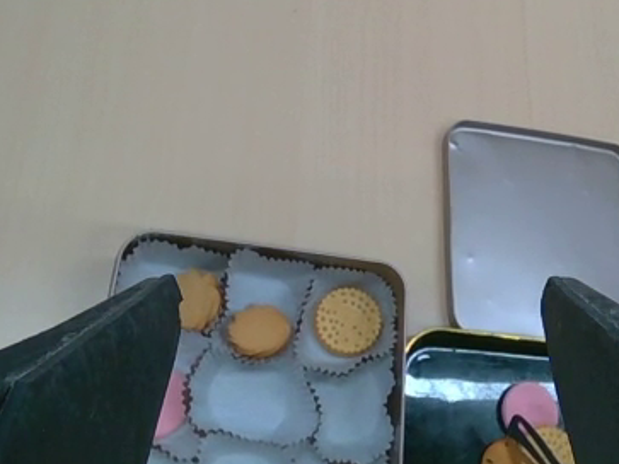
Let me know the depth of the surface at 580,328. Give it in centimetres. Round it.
Roughly 12 centimetres from the viewpoint.
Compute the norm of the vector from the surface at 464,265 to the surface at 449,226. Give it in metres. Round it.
Estimated: 0.03 metres.
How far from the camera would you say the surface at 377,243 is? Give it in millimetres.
About 501 millimetres from the camera.
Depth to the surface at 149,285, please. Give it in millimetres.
141 millimetres from the camera.
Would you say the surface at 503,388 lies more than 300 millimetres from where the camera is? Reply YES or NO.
YES
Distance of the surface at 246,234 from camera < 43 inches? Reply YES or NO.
YES
